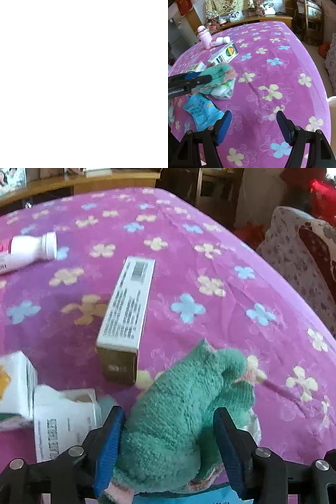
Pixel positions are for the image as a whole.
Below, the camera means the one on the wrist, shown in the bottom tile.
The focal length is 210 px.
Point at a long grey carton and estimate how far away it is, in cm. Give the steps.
Pixel: (126, 310)
Edge pixels: (104, 316), (144, 323)
Span in pixels = sqrt((144 - 104)^2 + (323 - 316)^2) = 41 px
Actual span ≈ 2.7 cm
Distance = focal length * actual span / span in pixels = 210 * 2.7 / 41 = 13.8 cm
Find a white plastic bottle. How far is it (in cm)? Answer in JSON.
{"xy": [18, 252], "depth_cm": 19.1}
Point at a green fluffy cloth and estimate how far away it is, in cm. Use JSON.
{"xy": [185, 413], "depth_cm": 10.3}
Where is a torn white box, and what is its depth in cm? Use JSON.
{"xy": [62, 415], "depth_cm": 12.4}
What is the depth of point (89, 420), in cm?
12.7
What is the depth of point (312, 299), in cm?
68.4
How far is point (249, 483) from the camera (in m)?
0.063
